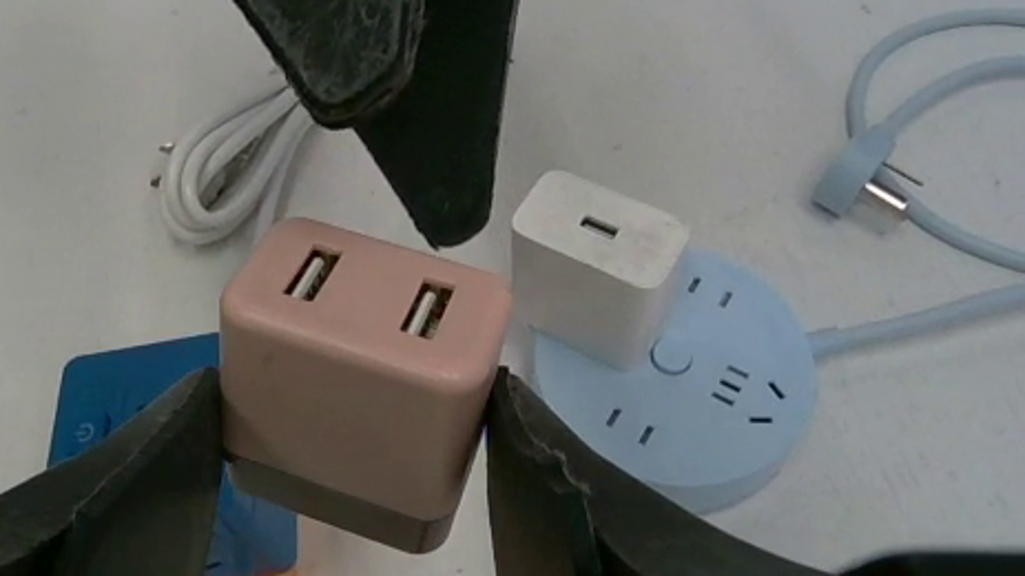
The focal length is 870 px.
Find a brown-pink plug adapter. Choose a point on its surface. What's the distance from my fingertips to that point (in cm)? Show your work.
Where the fingertips would meet: pixel (355, 393), depth ≈ 14.9 cm
Brown-pink plug adapter: pixel (359, 340), depth ≈ 11.9 cm
Ahead = object depth − fingertip depth = 11.9 − 14.9 = -3.0 cm
Right of the fingertips ≈ 0.2 cm
Down from the fingertips ≈ -1.1 cm
Straight-line distance = √(ahead² + right² + down²) = √((-3.0)² + 0.2² + (-1.1)²) = 3.2 cm
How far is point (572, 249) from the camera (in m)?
0.283
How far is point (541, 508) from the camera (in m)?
0.093
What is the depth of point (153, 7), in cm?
51.5
